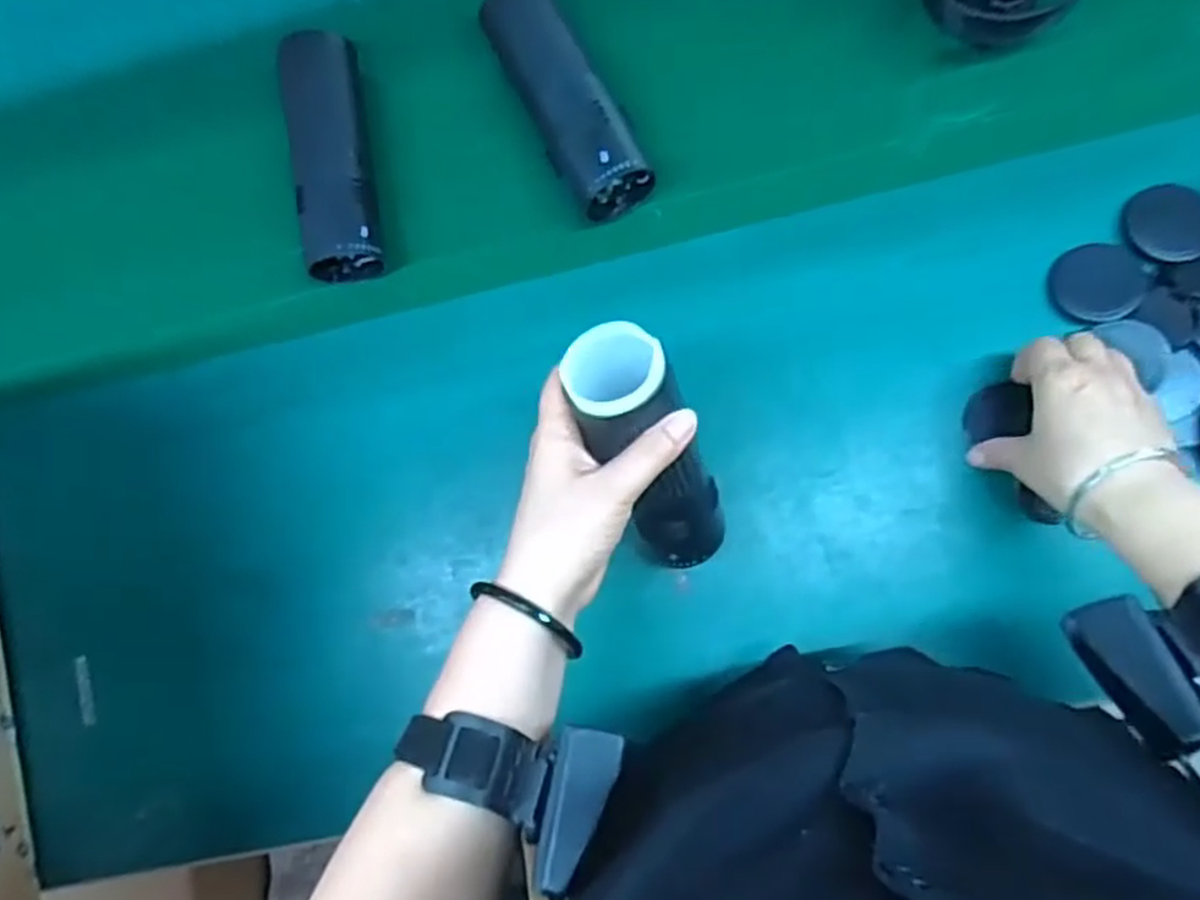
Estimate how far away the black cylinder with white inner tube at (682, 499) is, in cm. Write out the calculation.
Endpoints: (597, 327), (690, 568)
Physical size: about 14.4 cm
Size in the image = sqrt((690 - 597)^2 + (568 - 327)^2) = 258 px
Focal length: about 840 px
Depth = focal length * physical size / size in the image = 840 * 14.4 / 258 = 46.9 cm
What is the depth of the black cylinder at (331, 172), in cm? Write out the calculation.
Endpoints: (313, 30), (347, 282)
Physical size: about 18.0 cm
Size in the image = sqrt((347 - 313)^2 + (282 - 30)^2) = 254 px
Depth = focal length * physical size / size in the image = 840 * 18.0 / 254 = 59.5 cm
